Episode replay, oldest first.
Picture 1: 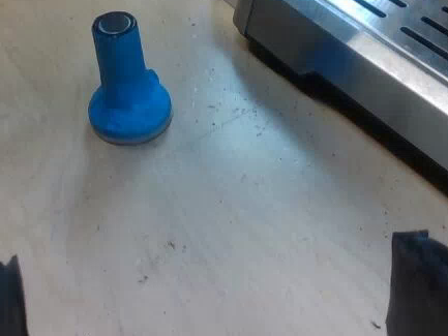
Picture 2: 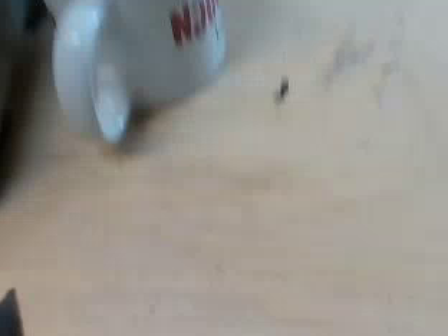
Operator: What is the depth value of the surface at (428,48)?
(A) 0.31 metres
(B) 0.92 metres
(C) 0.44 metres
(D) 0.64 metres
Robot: (C) 0.44 metres
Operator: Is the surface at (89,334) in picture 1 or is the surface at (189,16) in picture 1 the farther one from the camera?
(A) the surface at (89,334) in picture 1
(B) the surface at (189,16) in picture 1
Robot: (B) the surface at (189,16) in picture 1
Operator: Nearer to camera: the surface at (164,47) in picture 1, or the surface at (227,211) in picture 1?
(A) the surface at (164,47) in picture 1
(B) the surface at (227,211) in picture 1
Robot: (B) the surface at (227,211) in picture 1
